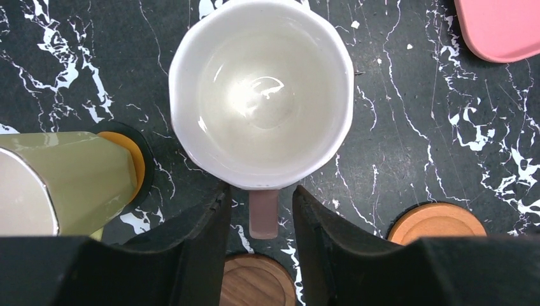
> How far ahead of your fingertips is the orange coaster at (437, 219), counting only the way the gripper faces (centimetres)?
2.9 cm
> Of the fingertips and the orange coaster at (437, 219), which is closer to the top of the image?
The fingertips
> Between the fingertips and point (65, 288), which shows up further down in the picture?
Point (65, 288)
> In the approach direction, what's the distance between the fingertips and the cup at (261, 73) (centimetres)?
3.7 cm
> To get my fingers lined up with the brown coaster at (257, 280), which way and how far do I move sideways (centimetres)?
Left 0.5 cm
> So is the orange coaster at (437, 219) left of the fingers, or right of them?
Right
